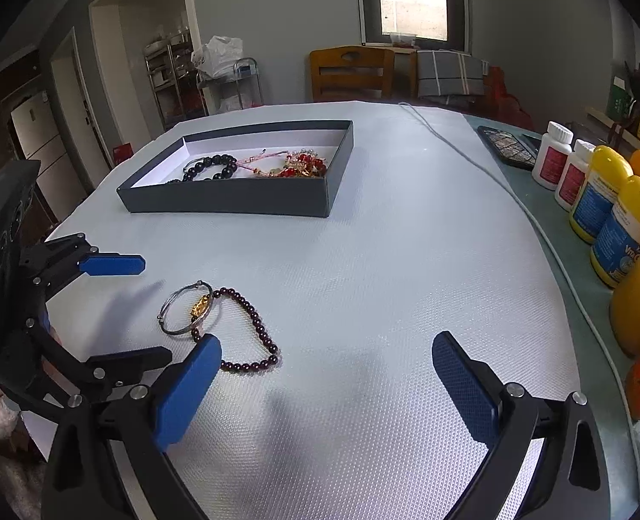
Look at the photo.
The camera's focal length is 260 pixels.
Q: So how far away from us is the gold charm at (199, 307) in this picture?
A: roughly 17.5 centimeters
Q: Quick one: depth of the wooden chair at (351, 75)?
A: roughly 100.5 centimeters
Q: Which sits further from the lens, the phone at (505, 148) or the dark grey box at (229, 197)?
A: the phone
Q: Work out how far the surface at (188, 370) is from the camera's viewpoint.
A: roughly 7.8 centimeters
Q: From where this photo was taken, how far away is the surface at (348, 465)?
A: roughly 10.3 centimeters
